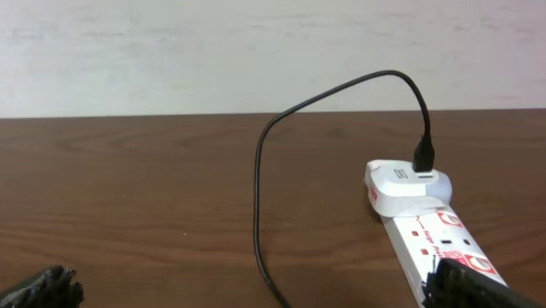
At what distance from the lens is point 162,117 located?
1.989 feet

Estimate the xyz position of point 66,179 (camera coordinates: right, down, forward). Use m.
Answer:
(-0.269, 0.033, 0.445)

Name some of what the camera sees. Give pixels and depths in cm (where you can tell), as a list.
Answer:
- power strip [435, 229]: 31.5 cm
- black cable [258, 191]

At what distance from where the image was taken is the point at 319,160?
469 mm

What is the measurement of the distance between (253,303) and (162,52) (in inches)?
16.51

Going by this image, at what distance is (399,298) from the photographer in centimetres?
28.4

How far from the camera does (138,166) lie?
0.47 metres

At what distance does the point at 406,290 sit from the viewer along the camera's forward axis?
29.0 centimetres

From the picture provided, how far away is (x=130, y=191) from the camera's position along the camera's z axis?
41.7 cm

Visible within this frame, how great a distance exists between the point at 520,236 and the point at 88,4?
23.94 inches

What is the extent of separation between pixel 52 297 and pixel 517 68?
26.80 inches

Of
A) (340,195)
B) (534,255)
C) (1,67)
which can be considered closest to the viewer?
(534,255)

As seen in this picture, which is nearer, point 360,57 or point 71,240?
point 71,240

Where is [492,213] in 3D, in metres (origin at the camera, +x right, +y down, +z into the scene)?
(0.219, 0.060, 0.373)

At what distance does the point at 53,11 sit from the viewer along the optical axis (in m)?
0.52

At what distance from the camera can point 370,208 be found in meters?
0.38

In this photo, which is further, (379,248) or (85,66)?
(85,66)

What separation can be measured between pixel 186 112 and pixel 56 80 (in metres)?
0.22
